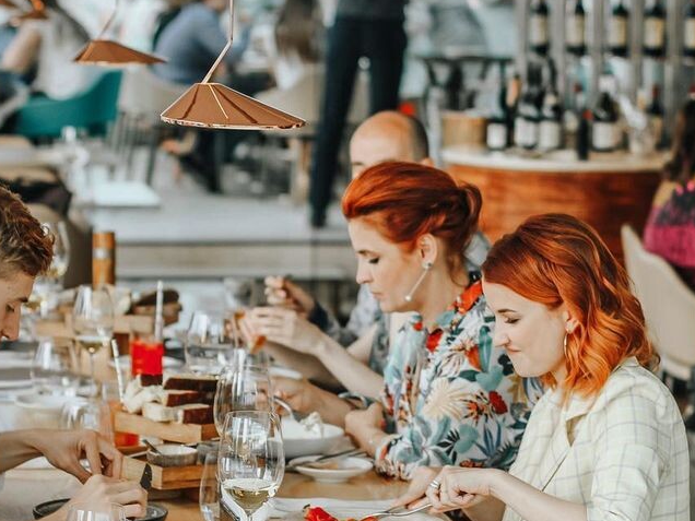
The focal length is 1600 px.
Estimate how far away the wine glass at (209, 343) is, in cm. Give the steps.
Endpoints: (209, 314), (209, 374)
Real size ≈ 13.1 cm
Apparent size = 374 - 314 = 60 px
Depth = focal length × real size / apparent size = 1600 × 13.1 / 60 = 349.3 cm
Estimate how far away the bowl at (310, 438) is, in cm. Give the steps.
Endpoints: (282, 439), (343, 432)
Real size ≈ 11.5 cm
Apparent size = √((343 - 282)² + (439 - 432)²) = 61 px
Depth = focal length × real size / apparent size = 1600 × 11.5 / 61 = 301.6 cm
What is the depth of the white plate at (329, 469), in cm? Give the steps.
Endpoints: (299, 473), (371, 461)
Real size ≈ 12.9 cm
Apparent size = √((371 - 299)² + (473 - 461)²) = 73 px
Depth = focal length × real size / apparent size = 1600 × 12.9 / 73 = 282.7 cm
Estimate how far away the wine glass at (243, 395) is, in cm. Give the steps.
Endpoints: (252, 355), (220, 436)
Real size ≈ 14.5 cm
Apparent size = √((252 - 220)² + (436 - 355)²) = 87 px
Depth = focal length × real size / apparent size = 1600 × 14.5 / 87 = 266.7 cm
